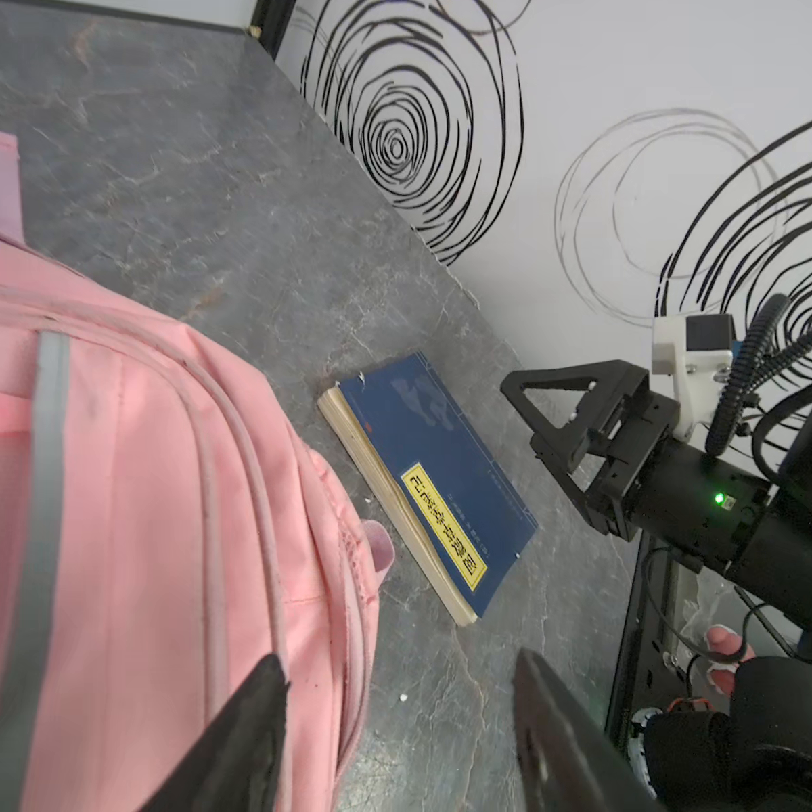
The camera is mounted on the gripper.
Prompt: Would a rightward sideways sweep of the gripper, in the camera's view, be the direction that could clip the book?
a: yes
b: no
Response: a

Prompt: Is the book in the direction the gripper goes when it moves left in the camera image?
a: yes
b: no
Response: b

